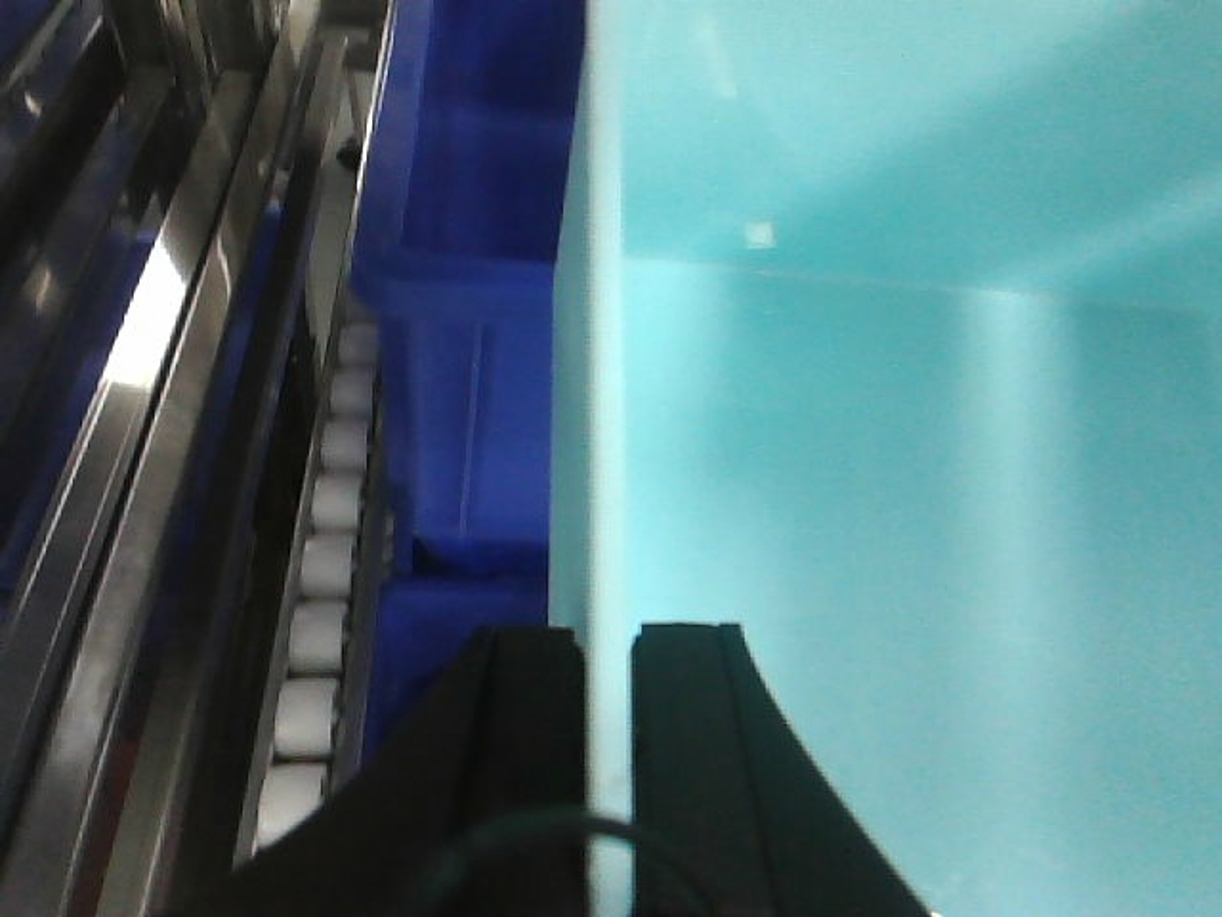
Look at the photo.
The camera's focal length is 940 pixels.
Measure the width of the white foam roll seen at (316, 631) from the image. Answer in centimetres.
2.4 centimetres
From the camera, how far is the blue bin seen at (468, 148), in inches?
29.2 inches
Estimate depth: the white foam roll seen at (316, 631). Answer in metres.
0.431 metres
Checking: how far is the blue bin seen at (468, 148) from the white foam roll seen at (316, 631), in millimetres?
439 millimetres
